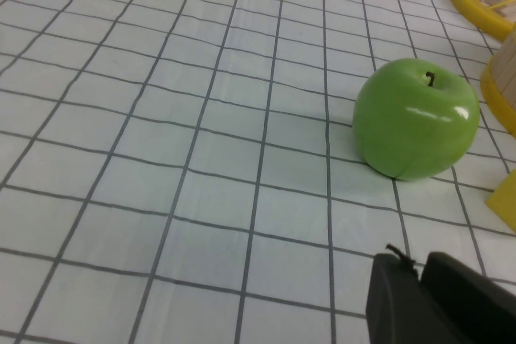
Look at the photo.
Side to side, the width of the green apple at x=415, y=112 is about 8 cm.
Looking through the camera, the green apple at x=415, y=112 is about 26 cm away.
